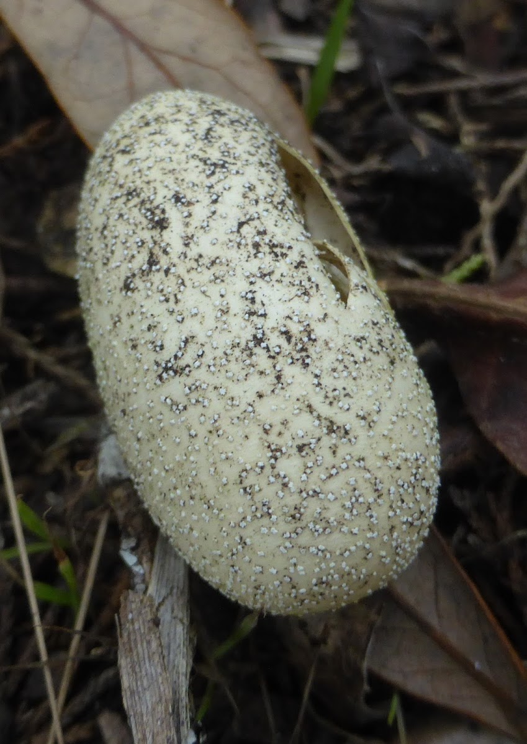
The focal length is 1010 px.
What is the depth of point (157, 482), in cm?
6.1
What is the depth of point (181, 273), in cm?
5.9
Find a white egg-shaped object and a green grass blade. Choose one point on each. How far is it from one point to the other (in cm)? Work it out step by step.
White egg-shaped object: pixel (249, 366), depth ≈ 5.8 cm
Green grass blade: pixel (221, 652), depth ≈ 6.6 cm
Offset across the image ≈ 1.9 cm
Depth offset = 6.6 - 5.8 = 0.8 cm
Total distance = √(offset across the image² + depth offset²) = √(1.9² + 0.8²) = 2.1 cm
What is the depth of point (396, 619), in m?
0.066
